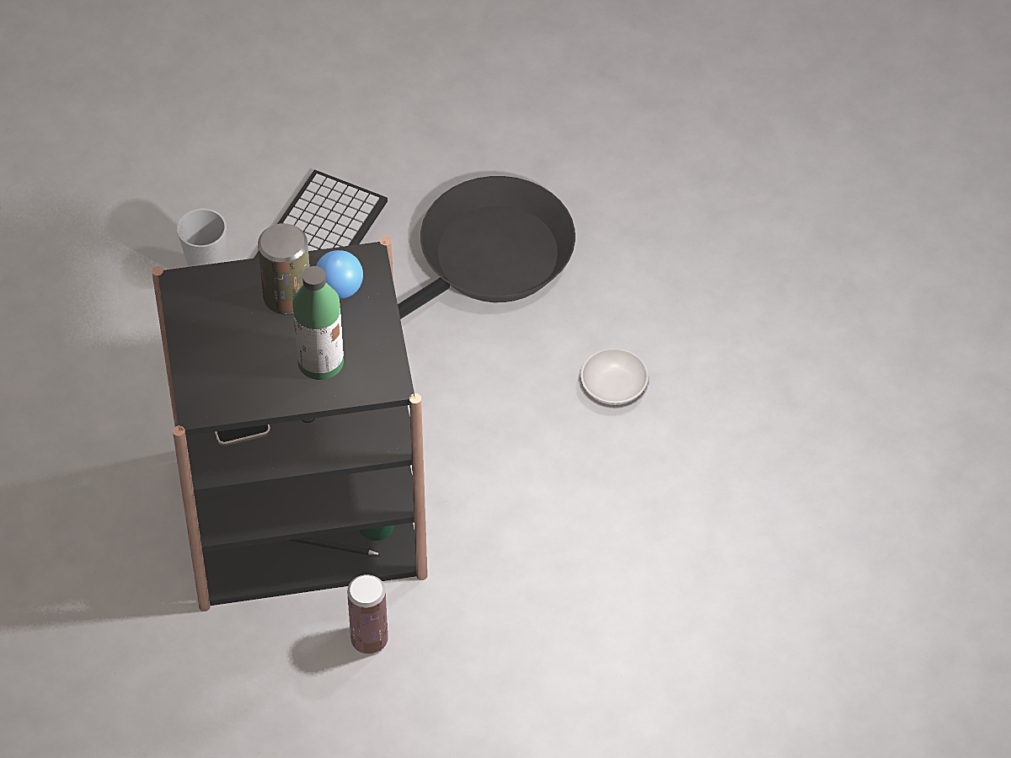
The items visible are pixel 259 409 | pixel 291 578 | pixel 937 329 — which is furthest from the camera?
pixel 937 329

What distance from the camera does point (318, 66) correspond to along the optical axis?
4.99m

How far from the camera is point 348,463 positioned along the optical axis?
4172mm

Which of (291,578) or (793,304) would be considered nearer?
(291,578)

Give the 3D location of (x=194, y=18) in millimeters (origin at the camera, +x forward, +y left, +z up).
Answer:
(5054, 514, 596)

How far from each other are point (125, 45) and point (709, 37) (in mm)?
959

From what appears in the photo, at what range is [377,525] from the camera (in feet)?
14.08

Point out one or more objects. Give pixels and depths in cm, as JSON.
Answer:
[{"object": "can", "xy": [282, 265], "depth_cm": 405.1}, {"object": "cup", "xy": [202, 237], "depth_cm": 471.2}]

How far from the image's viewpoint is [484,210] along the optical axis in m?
4.81

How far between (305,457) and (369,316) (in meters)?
0.21

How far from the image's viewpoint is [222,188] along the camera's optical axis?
4841 mm

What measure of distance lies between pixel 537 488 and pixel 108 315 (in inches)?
28.69

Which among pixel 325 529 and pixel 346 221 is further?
pixel 346 221

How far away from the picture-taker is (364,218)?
4.78 metres

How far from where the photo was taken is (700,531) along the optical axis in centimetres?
446.2

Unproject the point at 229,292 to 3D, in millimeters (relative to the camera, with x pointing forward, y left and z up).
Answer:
(4165, 375, 117)

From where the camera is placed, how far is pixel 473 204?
4807 millimetres

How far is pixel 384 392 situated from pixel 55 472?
0.69m
